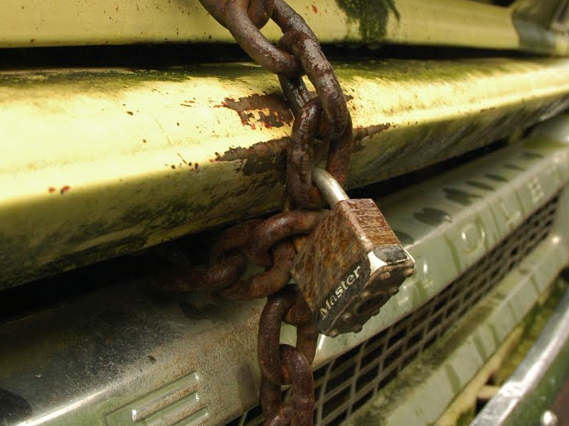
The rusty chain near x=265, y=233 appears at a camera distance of 42.7 centimeters.
